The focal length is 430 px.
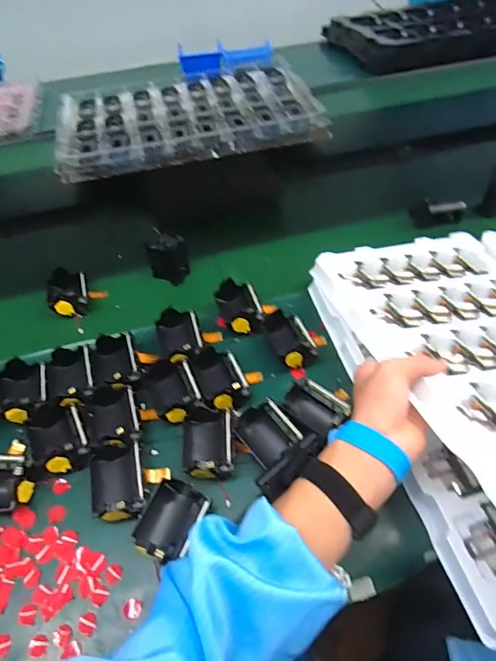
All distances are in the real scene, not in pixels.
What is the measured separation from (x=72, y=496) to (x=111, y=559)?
0.079 m

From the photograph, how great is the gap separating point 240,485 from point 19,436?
25.7 cm

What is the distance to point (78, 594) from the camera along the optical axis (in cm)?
39.4

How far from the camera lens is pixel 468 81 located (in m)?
1.189

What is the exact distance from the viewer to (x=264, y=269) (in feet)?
2.142

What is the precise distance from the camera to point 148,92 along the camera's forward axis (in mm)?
892

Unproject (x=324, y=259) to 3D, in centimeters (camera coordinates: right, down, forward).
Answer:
(10.1, -9.3, 55.8)

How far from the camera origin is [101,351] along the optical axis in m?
0.530

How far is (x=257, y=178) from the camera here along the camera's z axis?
0.772m

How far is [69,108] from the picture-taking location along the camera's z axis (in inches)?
33.75

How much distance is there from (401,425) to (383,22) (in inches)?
47.80

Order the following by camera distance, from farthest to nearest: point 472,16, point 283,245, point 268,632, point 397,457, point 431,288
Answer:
point 472,16 > point 283,245 > point 431,288 > point 397,457 > point 268,632

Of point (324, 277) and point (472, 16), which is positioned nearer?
point (324, 277)

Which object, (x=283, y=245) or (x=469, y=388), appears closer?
(x=469, y=388)

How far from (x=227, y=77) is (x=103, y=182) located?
365 millimetres

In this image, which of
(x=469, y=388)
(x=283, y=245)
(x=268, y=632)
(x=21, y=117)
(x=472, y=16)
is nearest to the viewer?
(x=268, y=632)

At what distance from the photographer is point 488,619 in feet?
1.166

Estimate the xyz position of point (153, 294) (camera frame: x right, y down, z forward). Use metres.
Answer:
(-0.140, -0.054, 0.632)

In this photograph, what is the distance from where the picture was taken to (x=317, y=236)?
27.71 inches

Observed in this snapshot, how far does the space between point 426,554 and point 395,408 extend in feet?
0.523

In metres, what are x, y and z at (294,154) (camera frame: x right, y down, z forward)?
(0.083, -0.314, 0.758)

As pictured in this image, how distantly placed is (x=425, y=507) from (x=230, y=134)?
2.253ft

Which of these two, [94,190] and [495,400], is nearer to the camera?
[495,400]
